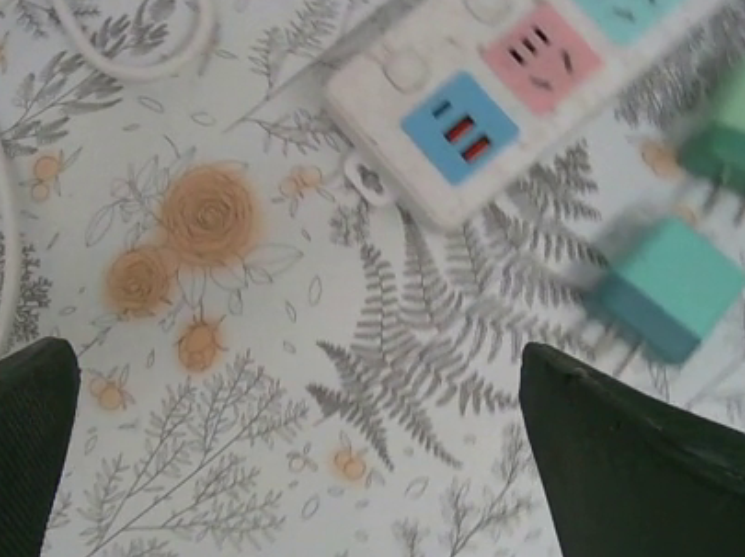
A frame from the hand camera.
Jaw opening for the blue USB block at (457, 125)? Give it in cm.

Approx. 3.4cm

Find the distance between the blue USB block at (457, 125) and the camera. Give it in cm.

Approx. 28.1cm

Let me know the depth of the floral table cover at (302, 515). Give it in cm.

Approx. 30.4cm

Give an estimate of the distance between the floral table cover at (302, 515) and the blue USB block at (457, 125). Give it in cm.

Approx. 17.3cm

